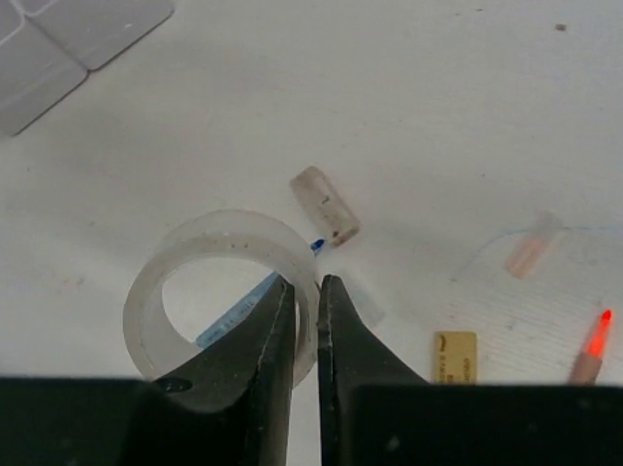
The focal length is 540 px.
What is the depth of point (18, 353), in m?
0.383
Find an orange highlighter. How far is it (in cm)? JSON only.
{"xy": [588, 364], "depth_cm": 26.6}
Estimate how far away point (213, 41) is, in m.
0.430
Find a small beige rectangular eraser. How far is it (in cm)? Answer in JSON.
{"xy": [456, 365], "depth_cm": 28.0}
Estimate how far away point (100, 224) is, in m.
0.401
